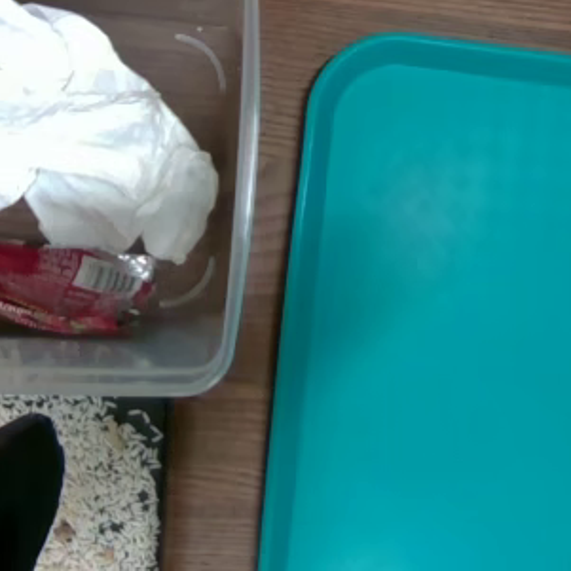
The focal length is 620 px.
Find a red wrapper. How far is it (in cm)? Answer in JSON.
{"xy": [16, 277], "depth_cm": 30.3}
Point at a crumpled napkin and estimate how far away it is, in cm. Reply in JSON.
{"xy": [33, 116], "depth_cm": 29.8}
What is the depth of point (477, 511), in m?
0.352
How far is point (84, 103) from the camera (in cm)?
30.1
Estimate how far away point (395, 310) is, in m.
0.344
